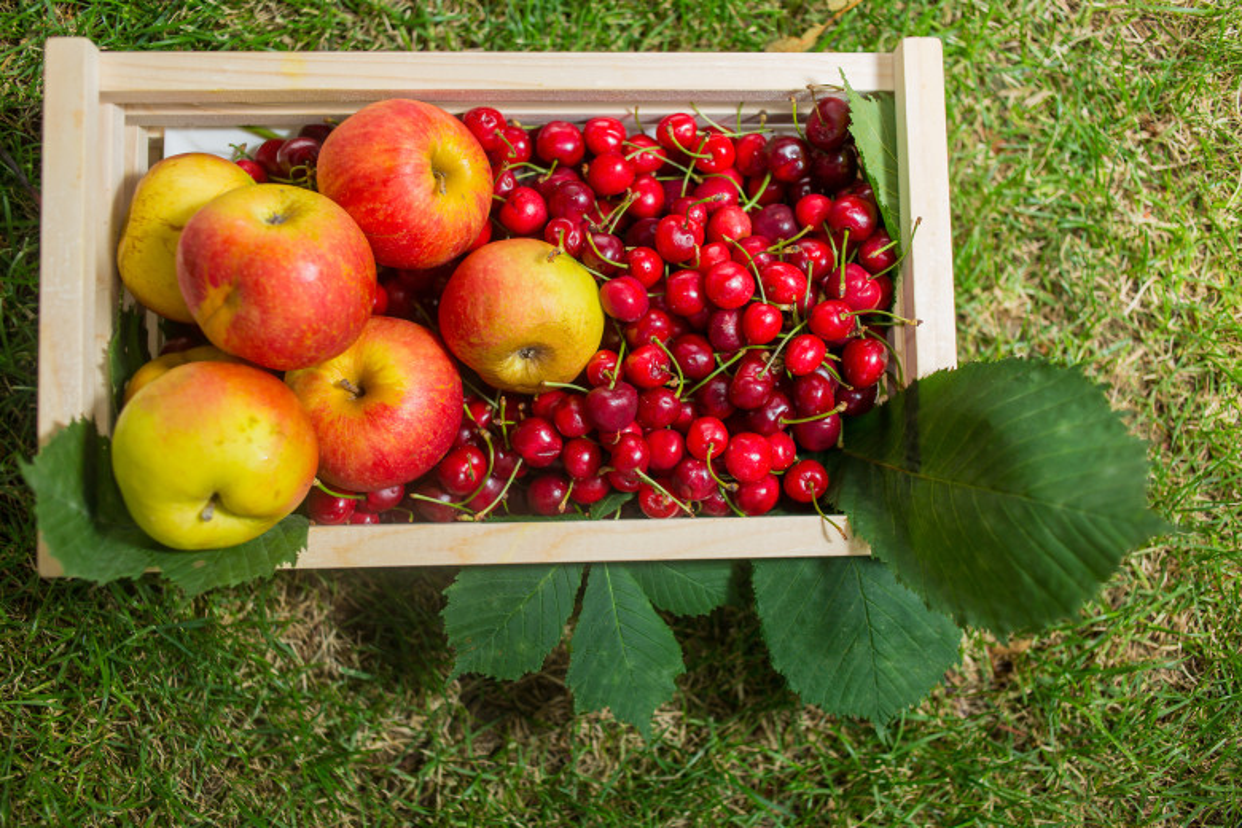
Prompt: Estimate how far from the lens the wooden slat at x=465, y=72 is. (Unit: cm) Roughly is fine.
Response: About 43 centimetres

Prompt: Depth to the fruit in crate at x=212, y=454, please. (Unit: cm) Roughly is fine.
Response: About 37 centimetres

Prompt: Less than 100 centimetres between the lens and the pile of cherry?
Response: Yep

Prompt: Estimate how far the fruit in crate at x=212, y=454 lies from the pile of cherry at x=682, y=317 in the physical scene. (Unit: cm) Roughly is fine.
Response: About 21 centimetres

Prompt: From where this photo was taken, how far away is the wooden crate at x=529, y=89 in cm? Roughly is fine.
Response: About 44 centimetres

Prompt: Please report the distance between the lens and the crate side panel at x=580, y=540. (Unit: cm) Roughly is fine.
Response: About 41 centimetres

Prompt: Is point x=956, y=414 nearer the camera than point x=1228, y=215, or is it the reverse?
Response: Point x=956, y=414

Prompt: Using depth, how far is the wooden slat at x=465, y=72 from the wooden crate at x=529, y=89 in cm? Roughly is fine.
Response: About 3 centimetres

